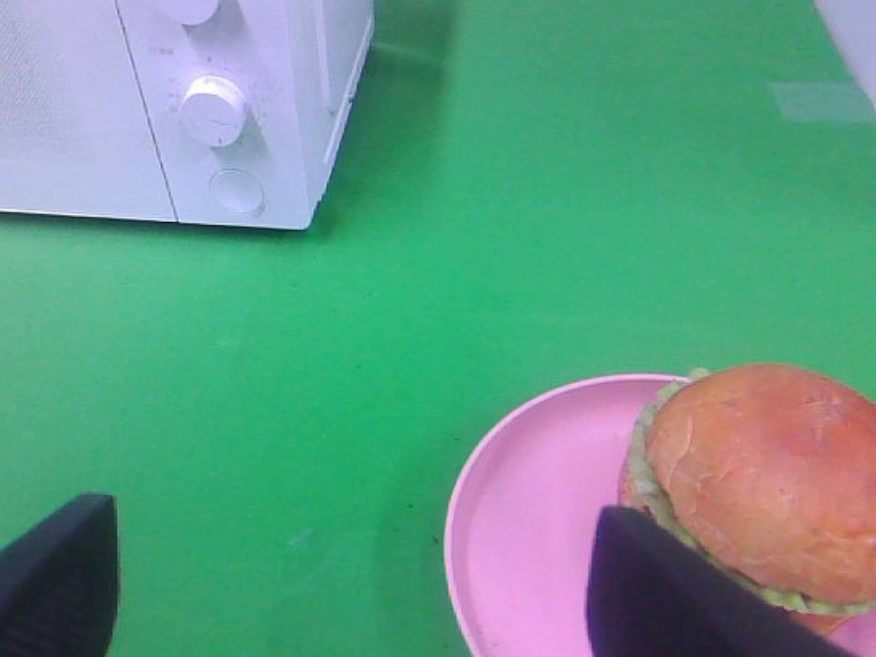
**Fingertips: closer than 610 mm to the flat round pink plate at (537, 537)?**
Yes.

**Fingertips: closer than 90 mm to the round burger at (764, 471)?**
No.

